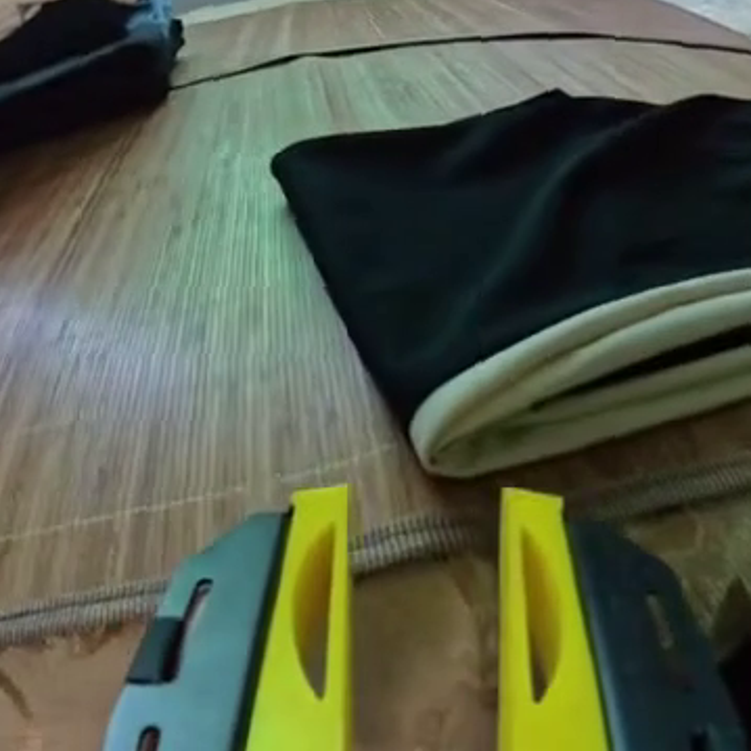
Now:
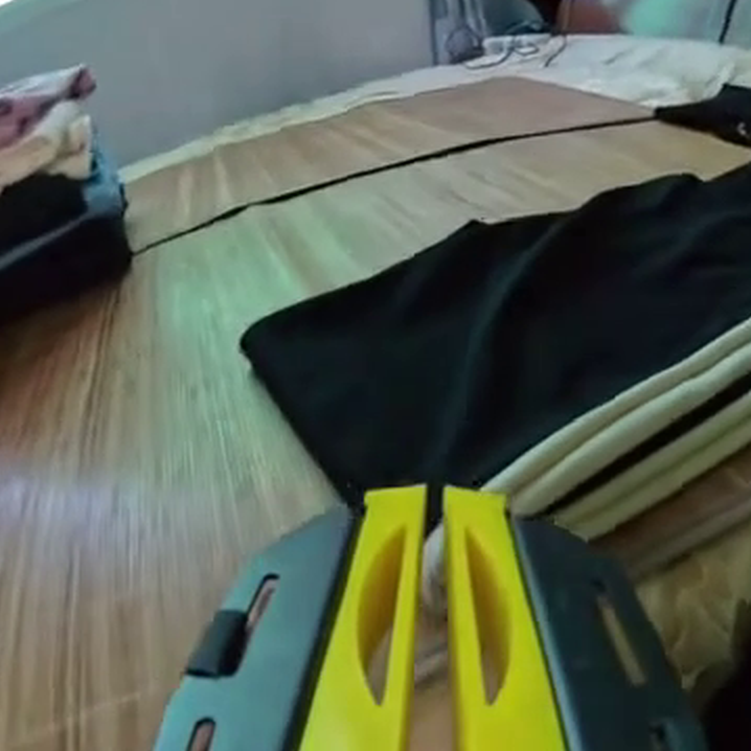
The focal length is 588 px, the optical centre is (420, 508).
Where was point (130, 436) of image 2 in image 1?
[104, 260]
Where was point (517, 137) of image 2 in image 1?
[612, 37]
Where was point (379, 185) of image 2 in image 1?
[446, 54]
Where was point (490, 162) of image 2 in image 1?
[575, 53]
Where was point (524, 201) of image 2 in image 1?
[606, 91]
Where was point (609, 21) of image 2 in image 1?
out of view
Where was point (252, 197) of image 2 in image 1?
[309, 49]
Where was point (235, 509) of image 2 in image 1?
[178, 346]
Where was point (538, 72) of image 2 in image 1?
out of view
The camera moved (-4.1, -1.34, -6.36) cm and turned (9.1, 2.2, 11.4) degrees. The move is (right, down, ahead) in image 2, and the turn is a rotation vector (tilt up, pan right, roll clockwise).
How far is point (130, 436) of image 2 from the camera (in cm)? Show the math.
Match in image 1: (104, 260)
Lens distortion: too large to triangulate
Depth ≈ 49.1 cm
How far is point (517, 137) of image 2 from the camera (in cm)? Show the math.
Match in image 1: (612, 37)
Lens distortion: too large to triangulate
Depth ≈ 97.5 cm
